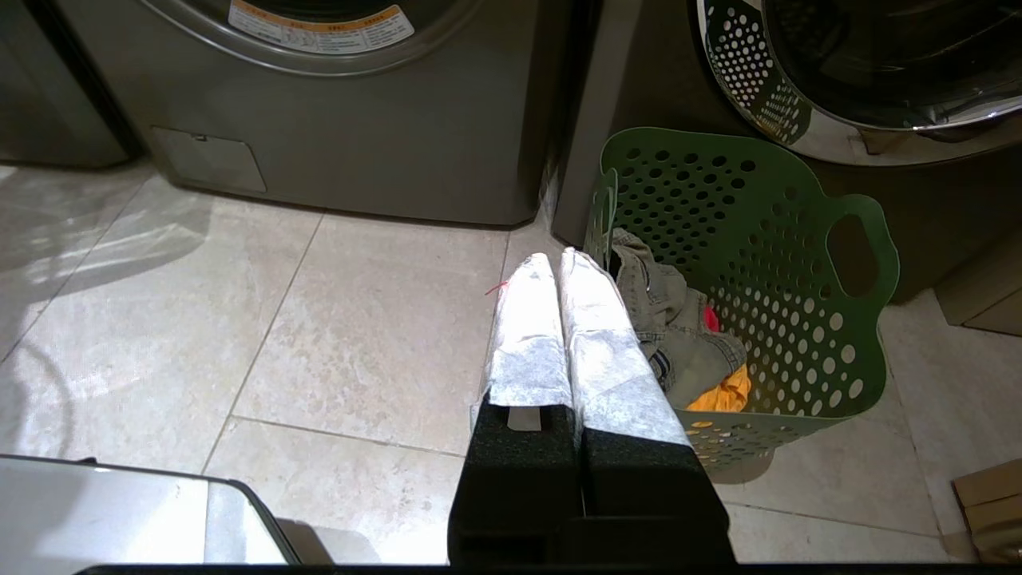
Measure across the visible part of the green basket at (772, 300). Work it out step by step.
True size ≈ 39.4 cm
Edges: (680, 132), (838, 421)
Apparent size = √((838 − 680)² + (421 − 132)²) = 329 px
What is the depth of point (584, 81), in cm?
70.2
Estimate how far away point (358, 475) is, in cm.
70.2
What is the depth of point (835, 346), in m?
0.565
